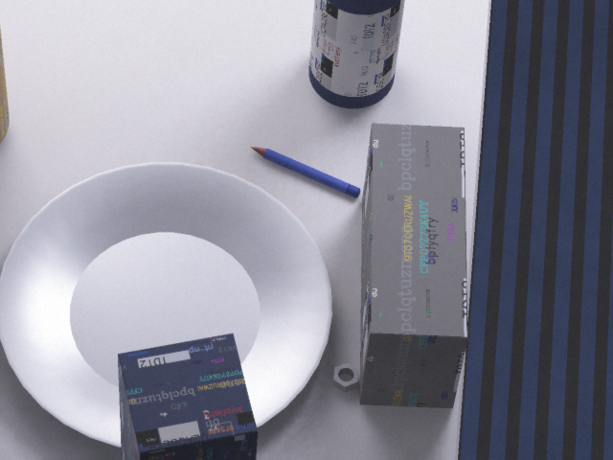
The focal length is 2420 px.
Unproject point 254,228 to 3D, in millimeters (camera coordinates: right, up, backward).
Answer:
(-36, 1, -1678)

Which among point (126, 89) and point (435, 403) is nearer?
point (435, 403)

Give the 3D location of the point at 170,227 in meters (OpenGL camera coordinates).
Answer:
(-0.095, 0.002, -1.683)

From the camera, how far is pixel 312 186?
171.3 cm

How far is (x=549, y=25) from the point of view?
2.960 meters

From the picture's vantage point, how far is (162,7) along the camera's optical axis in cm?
179.1

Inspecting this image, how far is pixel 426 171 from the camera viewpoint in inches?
63.32

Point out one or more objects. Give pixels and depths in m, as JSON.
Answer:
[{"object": "pen", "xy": [308, 172], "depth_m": 1.711}, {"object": "box", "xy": [413, 266], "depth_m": 1.568}]

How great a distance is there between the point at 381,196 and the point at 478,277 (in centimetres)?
118.0

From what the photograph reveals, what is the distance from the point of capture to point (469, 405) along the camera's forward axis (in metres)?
2.676

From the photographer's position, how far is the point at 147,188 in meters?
1.688

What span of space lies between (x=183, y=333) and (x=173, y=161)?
5.60 inches

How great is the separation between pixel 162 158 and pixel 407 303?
0.255 metres

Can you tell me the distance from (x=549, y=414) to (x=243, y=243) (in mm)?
1064

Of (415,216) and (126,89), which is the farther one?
(126,89)

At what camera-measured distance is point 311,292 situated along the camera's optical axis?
5.407 feet

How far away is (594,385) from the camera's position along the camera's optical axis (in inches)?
106.17

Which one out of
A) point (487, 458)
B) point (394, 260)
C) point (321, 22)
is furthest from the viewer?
point (487, 458)
